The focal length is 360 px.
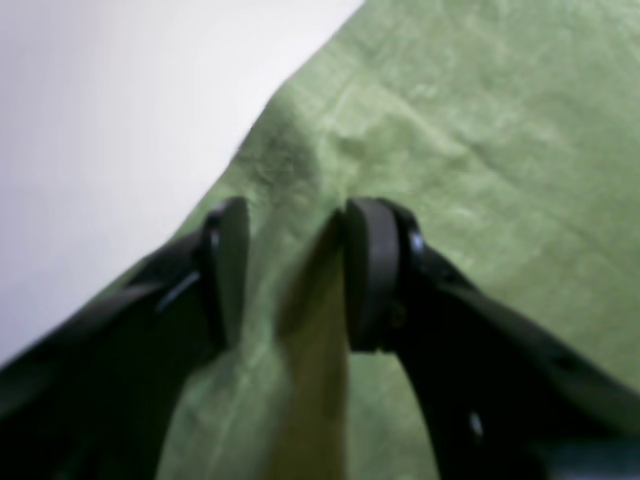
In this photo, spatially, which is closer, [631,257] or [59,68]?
[59,68]

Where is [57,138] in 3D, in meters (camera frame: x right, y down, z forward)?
(-0.081, -0.031, 0.107)

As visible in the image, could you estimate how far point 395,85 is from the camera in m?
0.136

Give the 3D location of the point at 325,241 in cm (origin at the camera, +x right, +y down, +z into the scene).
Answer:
(0.2, 0.1, 11.6)

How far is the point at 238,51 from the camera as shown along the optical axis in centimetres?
12.6

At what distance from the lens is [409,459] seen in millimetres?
116

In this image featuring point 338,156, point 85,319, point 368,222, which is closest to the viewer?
point 85,319

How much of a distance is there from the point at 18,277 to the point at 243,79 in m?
0.093

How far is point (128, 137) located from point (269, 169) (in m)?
0.046

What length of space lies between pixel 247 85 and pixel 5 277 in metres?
0.095

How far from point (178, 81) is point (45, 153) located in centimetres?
4.7

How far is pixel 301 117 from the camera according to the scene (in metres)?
0.121

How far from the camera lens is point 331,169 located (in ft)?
0.391

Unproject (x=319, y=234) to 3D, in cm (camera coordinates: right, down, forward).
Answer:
(0.0, -0.2, 11.6)

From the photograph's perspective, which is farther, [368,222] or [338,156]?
[338,156]

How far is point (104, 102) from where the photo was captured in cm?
11.2

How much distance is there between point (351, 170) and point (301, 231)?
1.11 inches

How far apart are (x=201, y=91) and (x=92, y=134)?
3.7cm

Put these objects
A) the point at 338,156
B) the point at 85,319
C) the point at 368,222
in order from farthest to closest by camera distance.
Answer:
the point at 338,156 > the point at 368,222 > the point at 85,319

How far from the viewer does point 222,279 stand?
8.6cm

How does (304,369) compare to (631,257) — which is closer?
(304,369)

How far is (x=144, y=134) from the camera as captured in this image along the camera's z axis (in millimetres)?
114

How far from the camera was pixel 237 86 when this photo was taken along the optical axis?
0.407 feet
